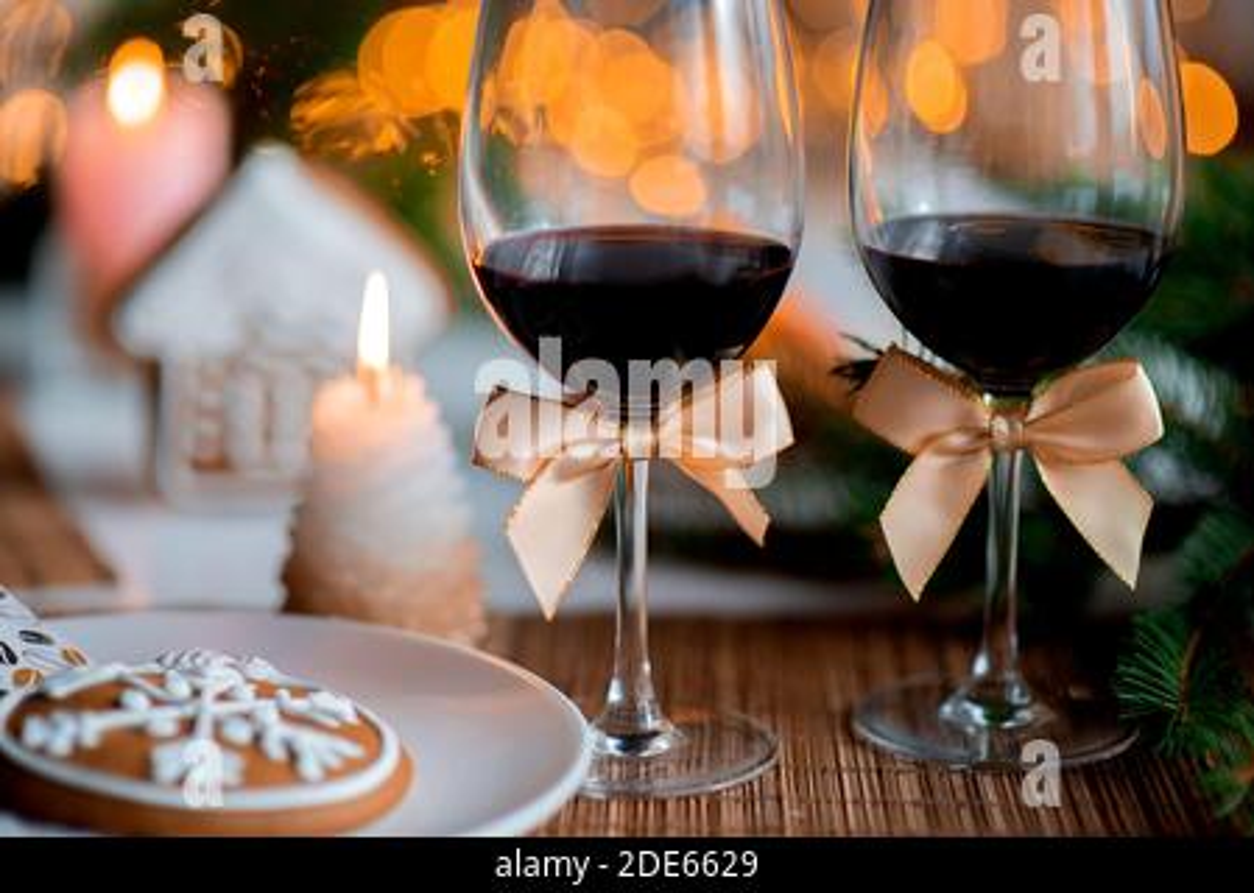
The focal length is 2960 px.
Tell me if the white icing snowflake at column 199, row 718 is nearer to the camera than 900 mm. yes
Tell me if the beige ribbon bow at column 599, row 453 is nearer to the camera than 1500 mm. yes
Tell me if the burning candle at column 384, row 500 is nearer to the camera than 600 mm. no
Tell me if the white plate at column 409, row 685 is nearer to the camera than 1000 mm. yes
